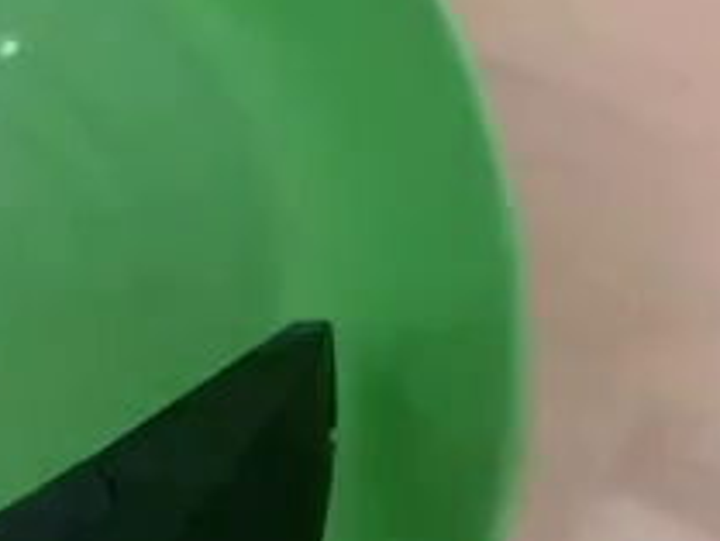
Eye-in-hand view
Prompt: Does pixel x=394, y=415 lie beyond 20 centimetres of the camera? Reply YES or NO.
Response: NO

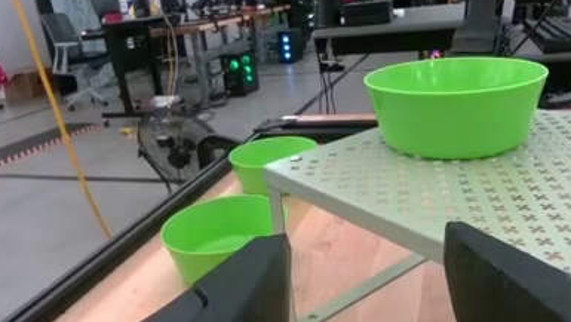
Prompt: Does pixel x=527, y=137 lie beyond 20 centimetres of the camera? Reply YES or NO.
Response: YES

